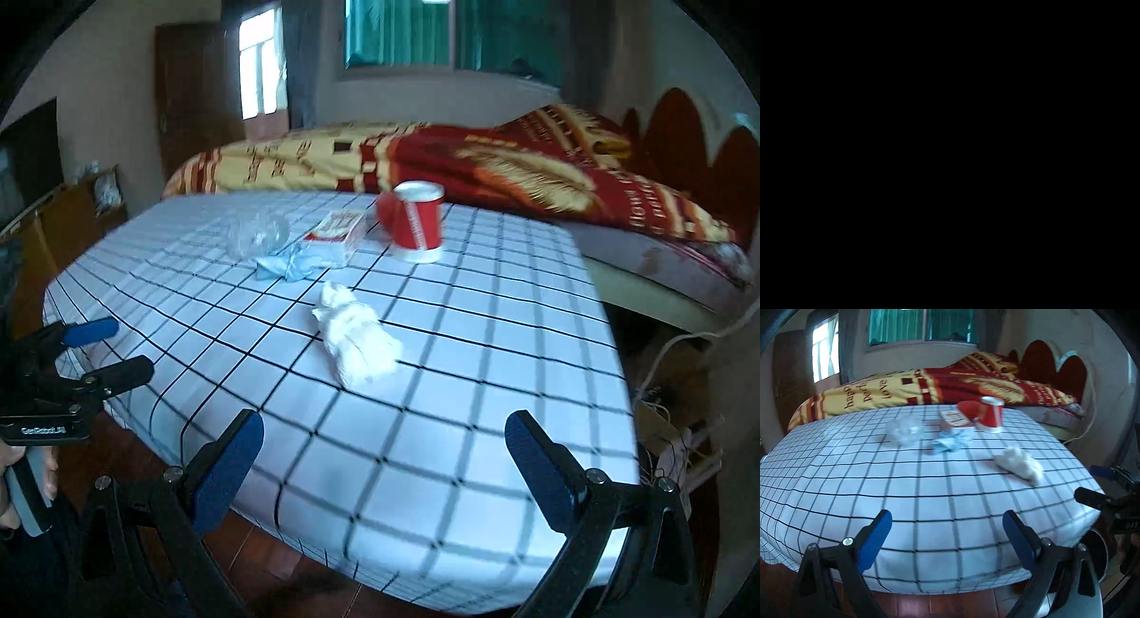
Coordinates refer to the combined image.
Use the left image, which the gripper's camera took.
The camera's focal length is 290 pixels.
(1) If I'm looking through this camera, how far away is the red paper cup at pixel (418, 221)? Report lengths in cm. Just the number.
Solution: 29.9
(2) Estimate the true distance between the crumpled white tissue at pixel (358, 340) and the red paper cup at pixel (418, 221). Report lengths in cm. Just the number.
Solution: 17.0
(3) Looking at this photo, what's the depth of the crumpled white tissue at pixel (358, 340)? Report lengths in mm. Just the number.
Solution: 195
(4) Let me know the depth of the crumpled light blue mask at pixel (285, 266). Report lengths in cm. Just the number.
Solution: 29.5
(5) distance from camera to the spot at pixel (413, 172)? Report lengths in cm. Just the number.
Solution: 52.5
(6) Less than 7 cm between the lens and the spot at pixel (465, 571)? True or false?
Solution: false
